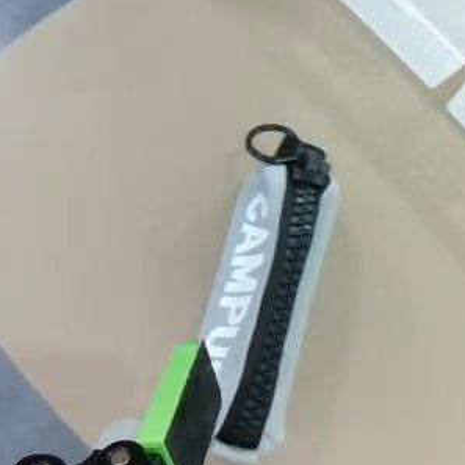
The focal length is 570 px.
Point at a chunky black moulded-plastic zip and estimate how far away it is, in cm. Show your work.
Location: (306, 163)
Opposite edges: (245, 448), (307, 145)
Span in pixels = √((307 - 245)² + (448 - 145)²) = 309 px
True span ≈ 21.0 cm
Depth = focal length × true span / span in pixels = 570 × 21.0 / 309 = 38.7 cm
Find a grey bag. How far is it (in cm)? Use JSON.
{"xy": [288, 199], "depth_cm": 37.2}
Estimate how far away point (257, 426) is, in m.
0.327
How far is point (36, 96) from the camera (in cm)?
43.5
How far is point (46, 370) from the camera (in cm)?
37.3
